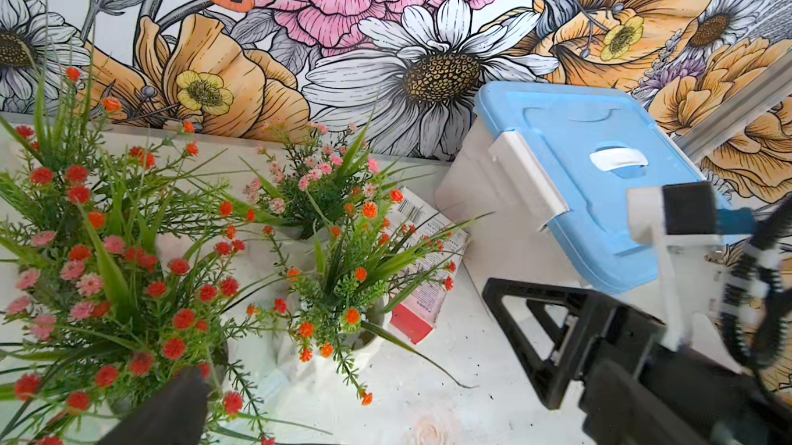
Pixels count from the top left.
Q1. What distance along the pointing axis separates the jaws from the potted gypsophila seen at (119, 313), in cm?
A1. It's 8.8 centimetres.

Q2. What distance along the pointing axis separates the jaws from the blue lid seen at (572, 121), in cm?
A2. It's 38.5 centimetres.

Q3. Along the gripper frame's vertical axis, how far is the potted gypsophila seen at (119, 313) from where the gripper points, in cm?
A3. Go 6.8 centimetres down.

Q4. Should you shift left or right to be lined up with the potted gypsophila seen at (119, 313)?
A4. Left, judging by the image.

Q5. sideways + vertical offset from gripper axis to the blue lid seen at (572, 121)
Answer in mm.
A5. Go 205 millimetres to the right and 80 millimetres down.

